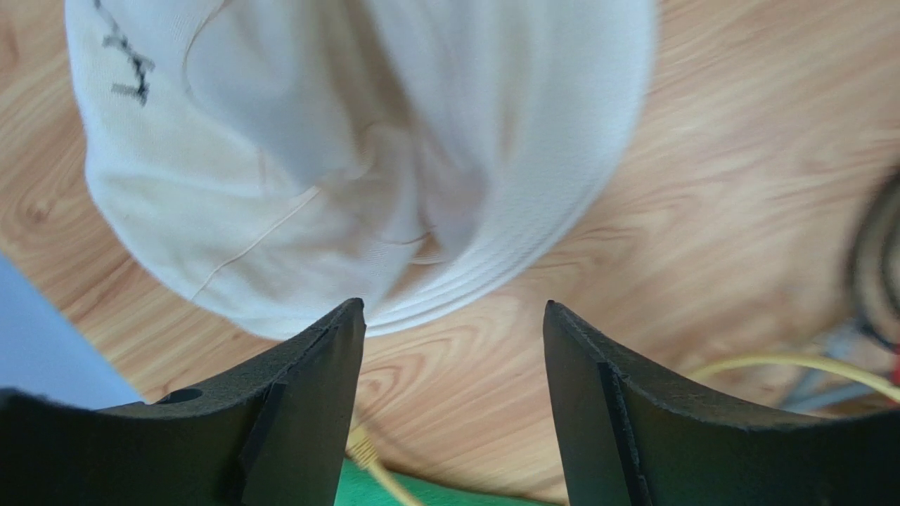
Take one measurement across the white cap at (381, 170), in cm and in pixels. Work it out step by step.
Real size: about 22.4 cm
Edges: (85, 170), (614, 170)
Size in pixels = 614 - 85 = 529 px
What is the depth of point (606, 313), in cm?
25.2
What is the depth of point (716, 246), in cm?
23.4
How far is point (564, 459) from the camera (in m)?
0.120
